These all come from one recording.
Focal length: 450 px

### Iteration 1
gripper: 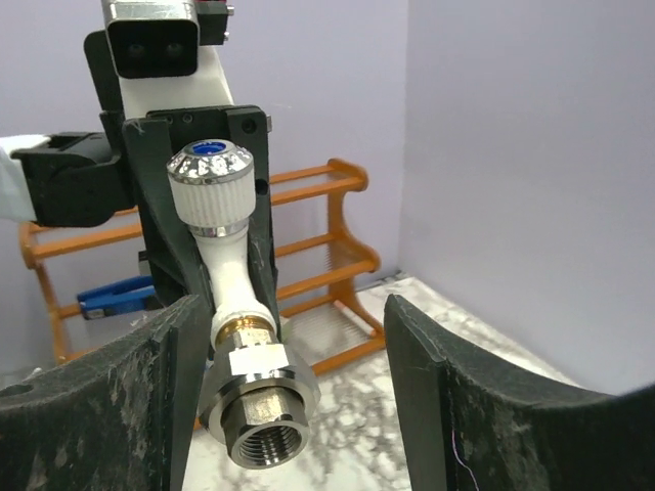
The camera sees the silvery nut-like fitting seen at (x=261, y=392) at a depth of 5.6 inches.
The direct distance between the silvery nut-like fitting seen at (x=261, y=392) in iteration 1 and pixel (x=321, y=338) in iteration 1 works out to 27.1 inches.
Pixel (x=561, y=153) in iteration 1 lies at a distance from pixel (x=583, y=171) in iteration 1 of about 1.6 inches.

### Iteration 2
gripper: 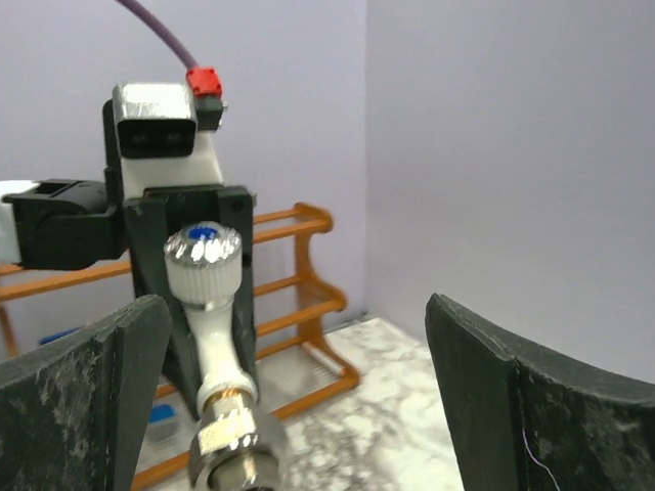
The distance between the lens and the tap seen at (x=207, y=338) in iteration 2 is 9.0 inches.
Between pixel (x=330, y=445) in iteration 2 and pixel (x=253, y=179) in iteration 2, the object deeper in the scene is pixel (x=253, y=179) in iteration 2.
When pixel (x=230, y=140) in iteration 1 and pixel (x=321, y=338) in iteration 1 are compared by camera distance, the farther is pixel (x=321, y=338) in iteration 1.
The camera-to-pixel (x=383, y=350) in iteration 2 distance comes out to 35.8 inches.
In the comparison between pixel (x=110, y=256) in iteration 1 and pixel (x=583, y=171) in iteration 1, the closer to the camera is pixel (x=583, y=171) in iteration 1.
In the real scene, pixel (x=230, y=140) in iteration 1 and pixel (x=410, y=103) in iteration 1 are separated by 29.6 inches, point to point.
